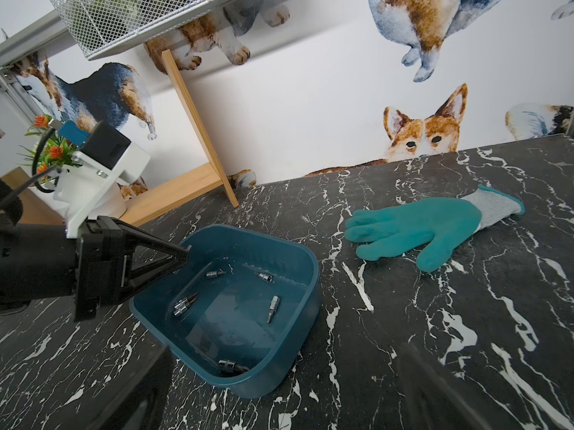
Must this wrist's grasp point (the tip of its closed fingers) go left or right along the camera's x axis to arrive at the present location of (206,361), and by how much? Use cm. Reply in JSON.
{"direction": "left", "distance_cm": 9.6}

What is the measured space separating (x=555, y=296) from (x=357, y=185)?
0.31 meters

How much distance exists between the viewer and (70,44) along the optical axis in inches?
22.70

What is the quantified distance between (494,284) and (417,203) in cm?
14.1

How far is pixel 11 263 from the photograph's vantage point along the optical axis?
18.5 centimetres

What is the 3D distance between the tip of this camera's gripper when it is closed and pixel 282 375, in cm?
17.0

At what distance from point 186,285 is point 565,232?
51.3 centimetres

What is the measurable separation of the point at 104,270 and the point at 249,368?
6.86 inches

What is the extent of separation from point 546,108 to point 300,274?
1.759 ft

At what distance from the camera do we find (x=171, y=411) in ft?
0.85

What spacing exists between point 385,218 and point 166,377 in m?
0.34

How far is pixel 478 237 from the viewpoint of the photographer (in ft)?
1.03

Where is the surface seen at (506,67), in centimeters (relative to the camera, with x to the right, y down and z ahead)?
(38.6, -24.2, 42.8)

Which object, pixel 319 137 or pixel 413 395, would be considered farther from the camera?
pixel 319 137

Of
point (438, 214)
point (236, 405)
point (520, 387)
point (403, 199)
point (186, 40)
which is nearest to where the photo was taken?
point (520, 387)

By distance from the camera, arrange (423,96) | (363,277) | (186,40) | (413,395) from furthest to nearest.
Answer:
(186,40)
(423,96)
(363,277)
(413,395)

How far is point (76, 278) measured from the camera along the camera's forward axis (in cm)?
20.1

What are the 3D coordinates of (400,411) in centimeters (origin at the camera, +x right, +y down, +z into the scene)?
(9.7, 15.7, 20.5)

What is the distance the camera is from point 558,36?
1.288 ft

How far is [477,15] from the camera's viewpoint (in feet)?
1.32

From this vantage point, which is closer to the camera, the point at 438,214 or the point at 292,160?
the point at 438,214

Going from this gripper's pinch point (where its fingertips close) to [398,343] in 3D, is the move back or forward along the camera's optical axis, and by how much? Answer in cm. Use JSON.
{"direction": "forward", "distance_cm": 15.1}

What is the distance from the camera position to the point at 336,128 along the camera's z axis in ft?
1.79

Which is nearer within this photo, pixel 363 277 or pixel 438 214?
pixel 363 277

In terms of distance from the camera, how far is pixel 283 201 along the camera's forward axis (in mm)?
525

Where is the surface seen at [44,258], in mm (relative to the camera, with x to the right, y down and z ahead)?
(-202, 34, 200)

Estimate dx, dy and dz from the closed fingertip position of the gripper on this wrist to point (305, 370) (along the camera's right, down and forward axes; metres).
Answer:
(0.019, 0.101, 0.157)
